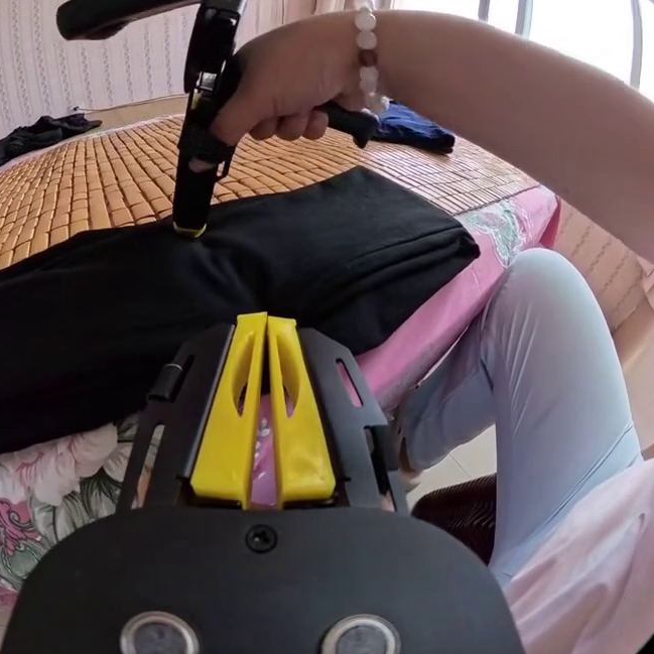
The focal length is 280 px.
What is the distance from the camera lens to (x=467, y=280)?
1.177 ft

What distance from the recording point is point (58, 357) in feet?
0.42

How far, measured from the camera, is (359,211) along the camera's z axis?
319mm

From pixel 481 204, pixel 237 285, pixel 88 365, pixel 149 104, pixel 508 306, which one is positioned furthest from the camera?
pixel 149 104

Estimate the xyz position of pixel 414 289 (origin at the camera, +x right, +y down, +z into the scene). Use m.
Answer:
(0.083, -0.034, 0.264)

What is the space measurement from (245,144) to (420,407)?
2.480 feet

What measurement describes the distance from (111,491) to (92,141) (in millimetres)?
1010

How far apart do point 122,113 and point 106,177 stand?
3.998ft

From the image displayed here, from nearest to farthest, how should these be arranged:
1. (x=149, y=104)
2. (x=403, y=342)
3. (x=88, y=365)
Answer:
1. (x=88, y=365)
2. (x=403, y=342)
3. (x=149, y=104)

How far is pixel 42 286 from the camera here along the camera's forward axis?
151 millimetres

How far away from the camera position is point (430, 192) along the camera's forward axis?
0.48 m

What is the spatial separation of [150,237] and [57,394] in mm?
159

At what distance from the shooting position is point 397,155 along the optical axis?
0.64 m

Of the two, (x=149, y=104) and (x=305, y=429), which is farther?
(x=149, y=104)

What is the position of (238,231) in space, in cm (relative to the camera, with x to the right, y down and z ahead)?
(-8.3, -9.3, 25.4)

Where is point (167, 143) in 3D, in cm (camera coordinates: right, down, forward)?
(-37.6, -45.9, 53.7)

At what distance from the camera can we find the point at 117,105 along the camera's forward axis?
125.4 cm

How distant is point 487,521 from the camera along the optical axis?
395mm

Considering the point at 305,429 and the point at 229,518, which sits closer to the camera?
the point at 229,518

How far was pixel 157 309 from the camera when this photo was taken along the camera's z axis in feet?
0.57

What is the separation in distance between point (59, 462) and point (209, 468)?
0.518ft

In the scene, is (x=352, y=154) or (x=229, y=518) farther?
(x=352, y=154)

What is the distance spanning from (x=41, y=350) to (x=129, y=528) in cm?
17.3
